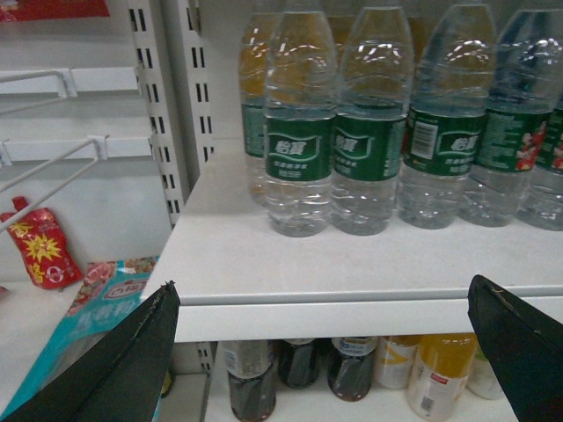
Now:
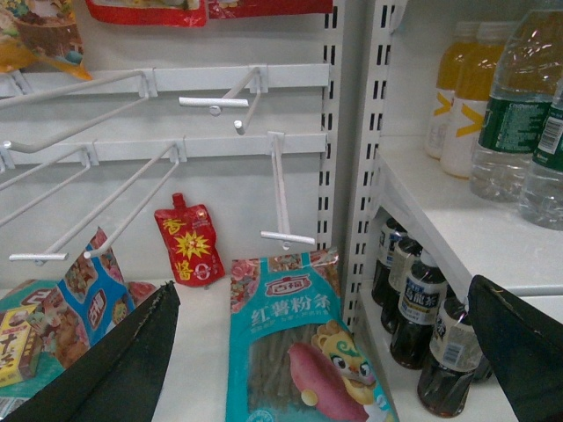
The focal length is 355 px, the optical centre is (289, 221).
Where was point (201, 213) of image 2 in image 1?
[46, 216]
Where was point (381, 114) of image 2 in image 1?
[209, 117]
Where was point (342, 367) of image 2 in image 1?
hidden
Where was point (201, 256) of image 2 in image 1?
[51, 259]
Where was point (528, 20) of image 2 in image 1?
[248, 23]
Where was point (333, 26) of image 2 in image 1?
[143, 29]
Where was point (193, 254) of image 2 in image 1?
[44, 257]
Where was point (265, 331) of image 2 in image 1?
[79, 334]
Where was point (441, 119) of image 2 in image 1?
hidden
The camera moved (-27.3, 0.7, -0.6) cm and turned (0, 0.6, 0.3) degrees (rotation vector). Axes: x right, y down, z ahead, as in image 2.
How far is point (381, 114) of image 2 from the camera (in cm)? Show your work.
Match in image 1: (209, 117)
Lens distortion: small
Corrected for the turn = (209, 117) rotated by (0, -0.6, -0.3) degrees = (205, 117)
Disparity in x = 205 − 381 = -176 px
Pixels from centre = 205 − 289 = -84 px
Depth = (focal length × move right − pixels from centre × move ahead) ÷ disparity = (355 × (-27.3) − (-84) × (-0.6)) ÷ (-176) = (-9691.5 − 50.4) ÷ (-176) = -9741.9 ÷ (-176) = 55.4 cm
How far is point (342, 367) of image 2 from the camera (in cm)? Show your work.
Match in image 1: hidden, so can't triangulate
Depth ≈ 44.9 cm
